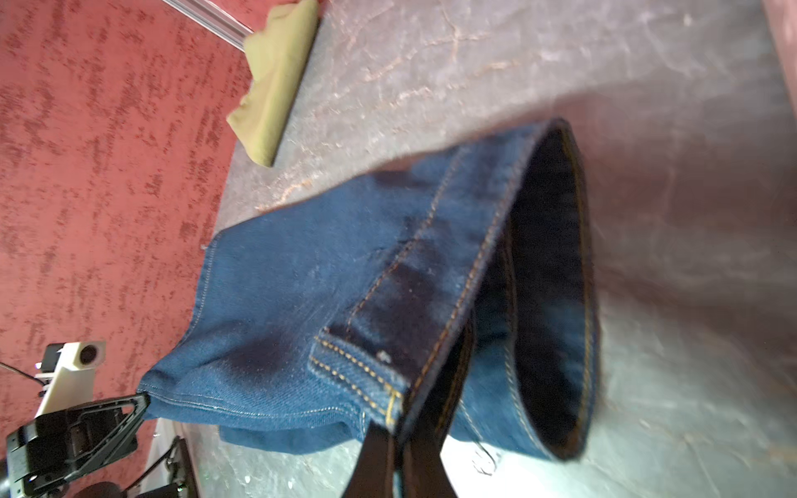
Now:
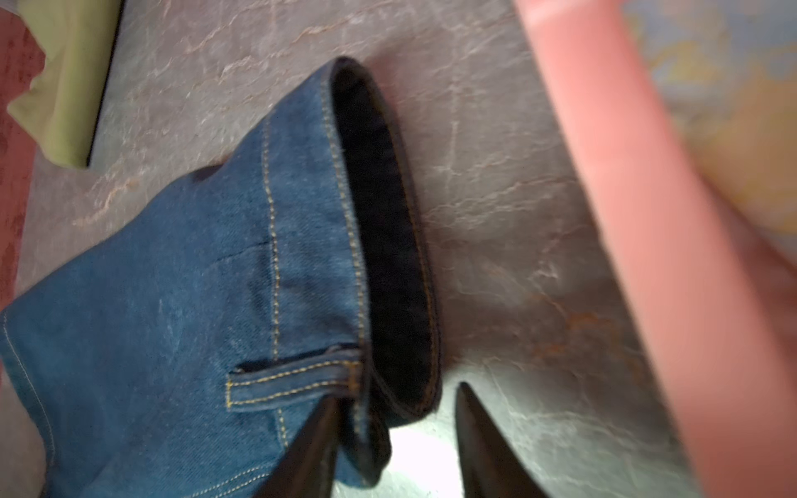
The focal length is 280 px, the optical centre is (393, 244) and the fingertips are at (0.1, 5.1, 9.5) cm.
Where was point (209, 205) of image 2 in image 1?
[387, 207]
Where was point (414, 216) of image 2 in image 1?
[587, 266]
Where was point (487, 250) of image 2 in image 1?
[706, 317]
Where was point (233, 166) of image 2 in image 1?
[418, 183]
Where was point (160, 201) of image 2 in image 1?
[341, 191]
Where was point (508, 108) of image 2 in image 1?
[758, 162]
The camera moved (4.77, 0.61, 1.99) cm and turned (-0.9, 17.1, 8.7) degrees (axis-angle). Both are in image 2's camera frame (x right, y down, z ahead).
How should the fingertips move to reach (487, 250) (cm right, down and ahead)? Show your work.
Same point in image 1: (706, 317)
Lens distortion: small
With the camera's turn undone = (706, 317) rotated by (0.9, -17.1, -8.7) degrees = (566, 265)
Shift in x = 566 - 487 = 79 px
Pixels from centre = 566 - 393 = 173 px
Depth = (focal length * move right - pixels from centre * move ahead) / shift = (280 * 4.77 - 173 * 1.99) / 79 = (1335.6 - 344.27) / 79 = 991.33 / 79 = 12.5 cm
Right of the camera = (x - centre x) * depth / focal length = (487 - 393) * 12.5 / 280 = 4.2 cm
Down from the camera = (y - centre y) * depth / focal length = (250 - 244) * 12.5 / 280 = 0.3 cm
Offset = (right, down, depth) - fingertips = (4.2, 0.3, 12.5) - (0.1, 5.1, 9.5) = (4.1, -4.8, 3.0) cm
Between the fingers? no
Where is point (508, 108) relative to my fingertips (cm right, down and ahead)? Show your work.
Same point in image 1: (758, 162)
Lens distortion: small
With the camera's turn undone = (758, 162) rotated by (0.9, -17.1, -8.7) degrees = (582, 143)
Shift in x = 582 - 508 = 74 px
Pixels from centre = 582 - 393 = 189 px
Depth = (focal length * move right - pixels from centre * move ahead) / shift = (280 * 4.77 - 189 * 1.99) / 74 = (1335.6 - 376.11) / 74 = 959.49 / 74 = 13.0 cm
Right of the camera ~ 5.3 cm
Down from the camera ~ -5.9 cm
Offset = (right, down, depth) - fingertips = (5.3, -5.9, 13.0) - (0.1, 5.1, 9.5) = (5.2, -11.0, 3.5) cm
Between the fingers? no
